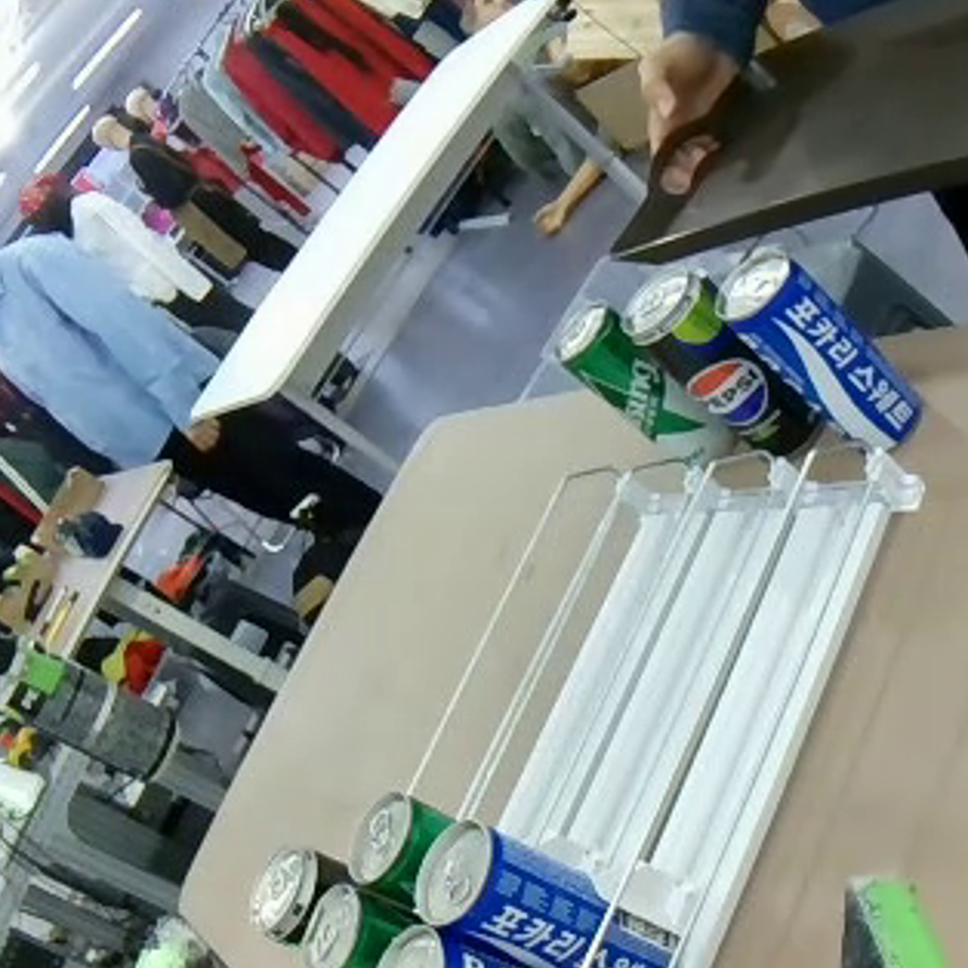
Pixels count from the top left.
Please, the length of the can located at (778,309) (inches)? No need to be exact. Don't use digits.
Five inches

